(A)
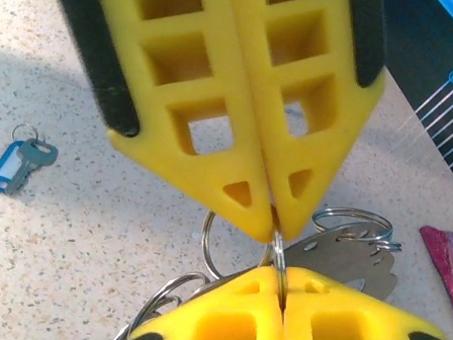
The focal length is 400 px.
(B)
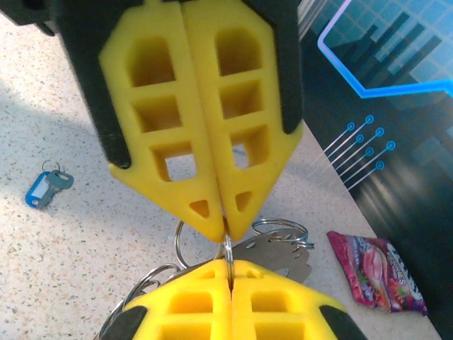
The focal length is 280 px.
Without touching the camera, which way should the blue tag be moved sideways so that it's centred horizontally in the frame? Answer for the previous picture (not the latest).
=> right
